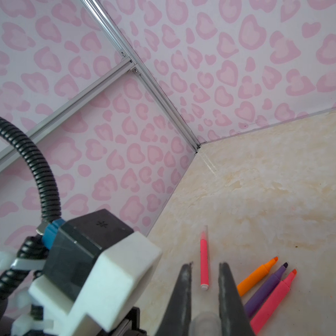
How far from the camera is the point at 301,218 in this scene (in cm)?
30.2

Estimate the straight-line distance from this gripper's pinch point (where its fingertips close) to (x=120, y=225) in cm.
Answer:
5.2

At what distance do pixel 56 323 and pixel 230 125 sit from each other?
68.3 cm

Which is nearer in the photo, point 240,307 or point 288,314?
point 240,307

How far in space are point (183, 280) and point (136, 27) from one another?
2.427 ft

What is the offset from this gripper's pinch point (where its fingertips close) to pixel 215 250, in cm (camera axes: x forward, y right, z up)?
(30.2, 8.9, -11.6)

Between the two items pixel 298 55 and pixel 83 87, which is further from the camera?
pixel 83 87

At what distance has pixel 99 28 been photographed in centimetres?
68.0

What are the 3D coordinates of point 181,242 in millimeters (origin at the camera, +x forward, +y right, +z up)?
(487, 38, -180)

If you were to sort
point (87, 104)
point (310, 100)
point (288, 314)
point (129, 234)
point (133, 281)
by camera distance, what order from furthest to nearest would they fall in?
1. point (87, 104)
2. point (310, 100)
3. point (288, 314)
4. point (129, 234)
5. point (133, 281)

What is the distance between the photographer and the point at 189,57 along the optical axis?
59.9cm

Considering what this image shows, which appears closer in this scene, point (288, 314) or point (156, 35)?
point (288, 314)

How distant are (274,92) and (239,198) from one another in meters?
0.318

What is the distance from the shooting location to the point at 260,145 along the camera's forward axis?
0.519 metres

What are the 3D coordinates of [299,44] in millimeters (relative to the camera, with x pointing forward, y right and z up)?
(399, 313, 277)

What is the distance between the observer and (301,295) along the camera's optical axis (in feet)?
0.780

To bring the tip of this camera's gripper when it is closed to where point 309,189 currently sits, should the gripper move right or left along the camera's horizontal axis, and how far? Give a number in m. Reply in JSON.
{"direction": "right", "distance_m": 0.262}

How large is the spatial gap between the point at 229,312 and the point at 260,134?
1.927 ft

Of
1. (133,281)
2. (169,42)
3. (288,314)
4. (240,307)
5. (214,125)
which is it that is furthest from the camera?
(214,125)

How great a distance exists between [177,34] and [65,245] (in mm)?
633

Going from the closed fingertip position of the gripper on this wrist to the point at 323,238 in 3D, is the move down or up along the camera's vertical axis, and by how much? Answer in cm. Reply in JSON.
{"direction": "down", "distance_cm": 5.5}

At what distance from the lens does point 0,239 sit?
52.2 cm

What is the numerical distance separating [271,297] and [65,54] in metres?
0.758

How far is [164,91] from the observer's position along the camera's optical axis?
76.1cm

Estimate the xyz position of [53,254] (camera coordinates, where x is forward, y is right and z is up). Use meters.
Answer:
(0.101, -0.052, -0.038)

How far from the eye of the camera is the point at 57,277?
0.100 metres

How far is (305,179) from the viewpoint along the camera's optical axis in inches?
13.57
